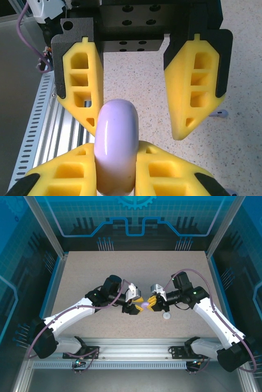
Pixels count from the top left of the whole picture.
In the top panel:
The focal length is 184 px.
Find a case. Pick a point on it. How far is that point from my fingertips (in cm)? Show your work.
Where the fingertips would meet: at (115, 153), depth ≈ 9.3 cm
Case: at (115, 140), depth ≈ 7.6 cm
Ahead = object depth - fingertip depth = 7.6 - 9.3 = -1.7 cm
Right of the fingertips ≈ -0.1 cm
Down from the fingertips ≈ -1.2 cm
Distance = √(ahead² + right² + down²) = √((-1.7)² + (-0.1)² + (-1.2)²) = 2.1 cm
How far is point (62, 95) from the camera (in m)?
0.111
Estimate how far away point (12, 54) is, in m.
0.610
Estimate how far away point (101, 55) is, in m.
0.126
